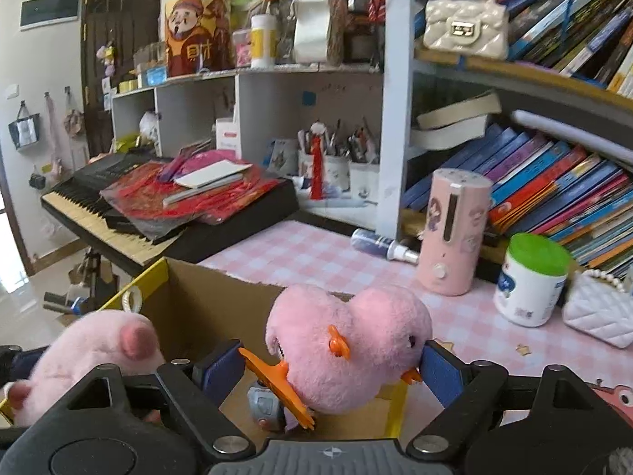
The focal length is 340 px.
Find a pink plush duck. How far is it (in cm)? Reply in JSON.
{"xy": [355, 344], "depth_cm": 12.2}
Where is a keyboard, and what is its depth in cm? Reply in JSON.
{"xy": [141, 249], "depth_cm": 53.7}
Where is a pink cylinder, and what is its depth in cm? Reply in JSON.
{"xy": [454, 231], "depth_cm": 41.8}
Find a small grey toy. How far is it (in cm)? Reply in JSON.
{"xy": [264, 406], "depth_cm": 26.2}
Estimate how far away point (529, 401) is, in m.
0.079
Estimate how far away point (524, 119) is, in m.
0.413
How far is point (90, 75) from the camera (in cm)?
158.1
